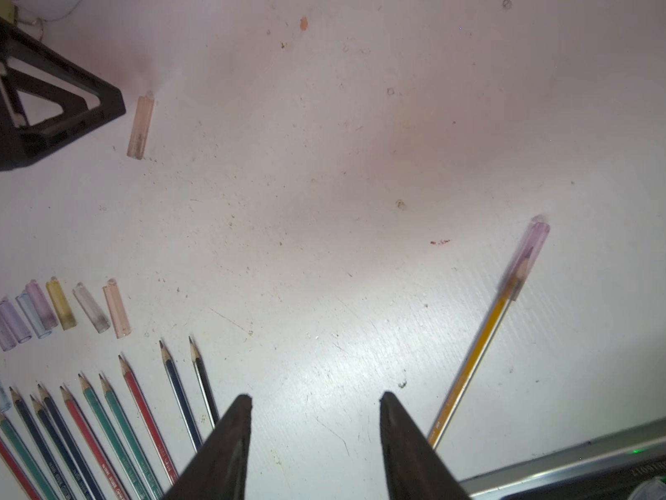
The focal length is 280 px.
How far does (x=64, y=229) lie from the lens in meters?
0.262

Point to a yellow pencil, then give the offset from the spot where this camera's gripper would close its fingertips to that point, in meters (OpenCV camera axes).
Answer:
(481, 346), offset (0.109, 0.013, 0.108)

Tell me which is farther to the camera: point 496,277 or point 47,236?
point 47,236

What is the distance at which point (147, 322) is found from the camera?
0.828 feet

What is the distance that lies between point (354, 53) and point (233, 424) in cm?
22.0

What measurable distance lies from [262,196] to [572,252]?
8.60 inches

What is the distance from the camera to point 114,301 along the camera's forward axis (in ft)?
0.842

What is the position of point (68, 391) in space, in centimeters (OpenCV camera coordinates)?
(-28.0, 13.9, 27.9)

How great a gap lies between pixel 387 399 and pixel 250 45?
24.3 centimetres

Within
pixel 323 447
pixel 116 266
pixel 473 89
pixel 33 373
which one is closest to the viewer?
pixel 473 89

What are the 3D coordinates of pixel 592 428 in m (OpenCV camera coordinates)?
(0.172, 0.111, 0.196)

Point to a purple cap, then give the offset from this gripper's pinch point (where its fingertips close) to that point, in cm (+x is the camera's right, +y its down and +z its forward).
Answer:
[530,251], offset (13.5, -5.0, 9.8)

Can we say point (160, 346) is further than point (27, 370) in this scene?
No

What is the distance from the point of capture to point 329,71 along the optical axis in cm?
20.5

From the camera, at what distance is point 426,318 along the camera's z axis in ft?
0.683

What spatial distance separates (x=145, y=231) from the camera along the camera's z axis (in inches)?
9.63

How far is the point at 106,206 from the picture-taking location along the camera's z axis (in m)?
0.250

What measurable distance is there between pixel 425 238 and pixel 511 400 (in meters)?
0.121

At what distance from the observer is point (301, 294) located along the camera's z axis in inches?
8.80
